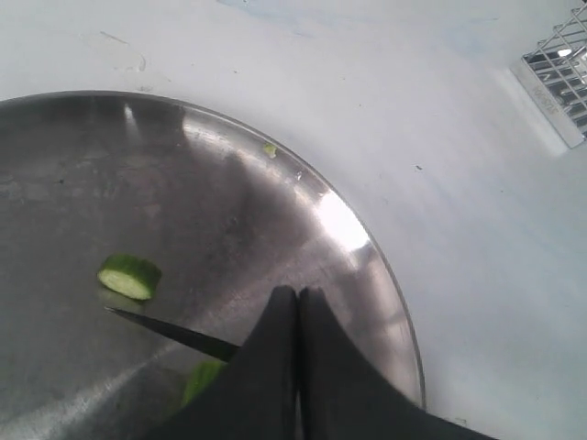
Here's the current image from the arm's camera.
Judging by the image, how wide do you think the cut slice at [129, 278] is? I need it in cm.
2.4 cm
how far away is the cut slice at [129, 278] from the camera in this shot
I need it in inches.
7.6 in
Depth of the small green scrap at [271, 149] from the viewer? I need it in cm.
26.9 cm
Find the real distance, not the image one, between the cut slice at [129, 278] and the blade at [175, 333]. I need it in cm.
3.7 cm
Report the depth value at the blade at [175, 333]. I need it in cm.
21.0 cm
